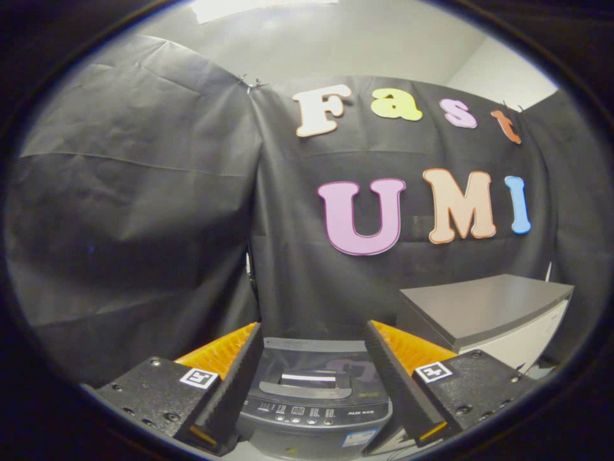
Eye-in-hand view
Out of the grey cabinet seen at (487, 310) and the spot at pixel (185, 267), which is closer in?
the grey cabinet seen at (487, 310)
Report the depth value at the spot at pixel (246, 319). Measure in m.
0.62 m
How far into the scene is the spot at pixel (162, 139), counting from the camera? Measure in m.
0.37 m
Estimate the distance from the camera to the spot at pixel (385, 149). Measure in m.
0.66 m
